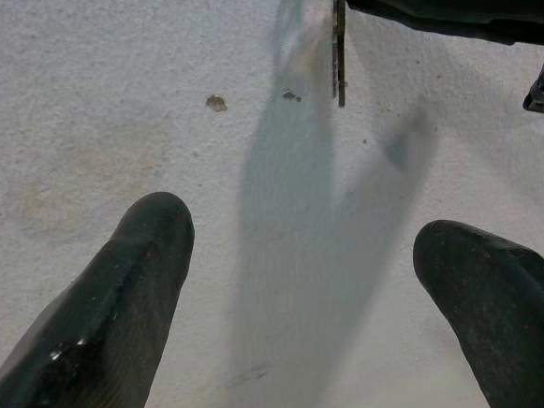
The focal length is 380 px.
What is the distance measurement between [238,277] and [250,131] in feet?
0.287

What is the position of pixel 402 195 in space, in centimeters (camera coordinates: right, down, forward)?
(7.7, -0.5, 22.3)

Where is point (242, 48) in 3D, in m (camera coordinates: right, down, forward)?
(-0.012, -0.064, 0.158)

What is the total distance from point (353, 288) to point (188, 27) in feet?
0.608

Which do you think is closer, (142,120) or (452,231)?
(452,231)

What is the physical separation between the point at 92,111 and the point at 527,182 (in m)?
0.258

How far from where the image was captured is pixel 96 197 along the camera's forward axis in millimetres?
172

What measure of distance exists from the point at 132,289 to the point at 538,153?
261mm

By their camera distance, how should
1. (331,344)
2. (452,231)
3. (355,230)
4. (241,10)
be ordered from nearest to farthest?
(452,231) < (241,10) < (355,230) < (331,344)

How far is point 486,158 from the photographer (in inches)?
8.89

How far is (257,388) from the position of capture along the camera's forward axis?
0.279 m

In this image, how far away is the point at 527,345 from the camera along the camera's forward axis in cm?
6.3

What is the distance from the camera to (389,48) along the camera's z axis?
175 millimetres

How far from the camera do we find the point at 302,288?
0.240 m

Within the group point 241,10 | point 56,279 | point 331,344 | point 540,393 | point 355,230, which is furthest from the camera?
point 331,344

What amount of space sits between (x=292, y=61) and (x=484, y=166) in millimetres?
142

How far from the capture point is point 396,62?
0.180 m

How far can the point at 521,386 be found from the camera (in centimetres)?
6.5

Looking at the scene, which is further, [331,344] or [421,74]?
[331,344]

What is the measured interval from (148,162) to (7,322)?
4.33 inches

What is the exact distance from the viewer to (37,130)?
152mm

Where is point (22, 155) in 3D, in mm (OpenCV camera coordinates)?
(-100, -19, 155)

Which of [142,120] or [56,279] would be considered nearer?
[142,120]
